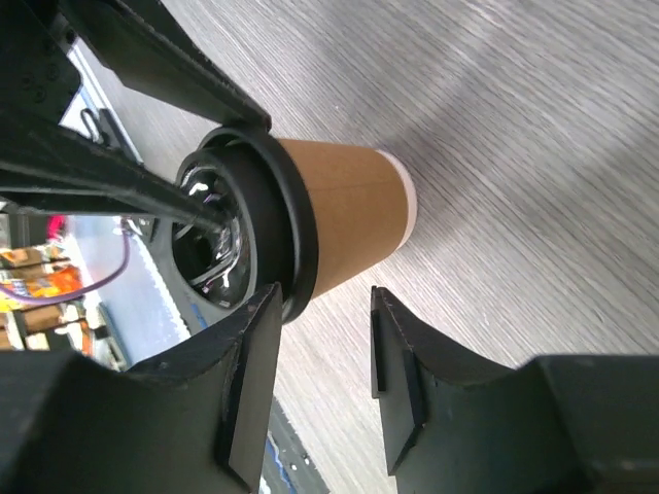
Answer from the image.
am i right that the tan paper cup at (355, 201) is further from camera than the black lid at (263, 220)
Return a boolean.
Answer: True
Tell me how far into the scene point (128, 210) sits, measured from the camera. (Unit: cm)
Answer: Roughly 15.7 cm
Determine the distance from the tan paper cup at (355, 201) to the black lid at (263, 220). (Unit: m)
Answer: Roughly 0.045 m
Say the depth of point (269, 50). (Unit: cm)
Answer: Roughly 27.4 cm
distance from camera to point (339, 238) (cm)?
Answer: Roughly 16.0 cm
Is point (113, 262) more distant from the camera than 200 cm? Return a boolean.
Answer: False
